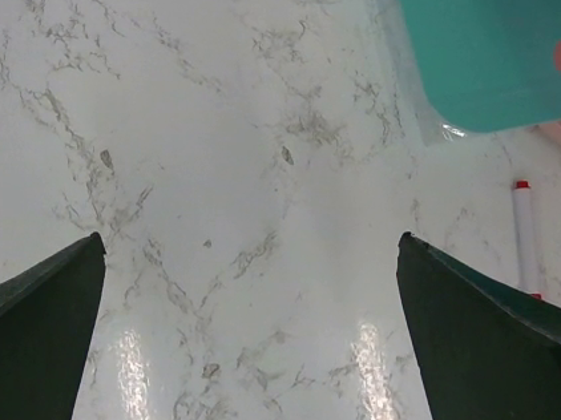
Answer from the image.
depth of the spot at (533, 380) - 8.1 centimeters.
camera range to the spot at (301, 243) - 35.0 centimeters.
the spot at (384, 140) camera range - 35.6 centimeters.
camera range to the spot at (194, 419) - 33.9 centimeters.
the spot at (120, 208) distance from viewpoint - 35.9 centimeters.
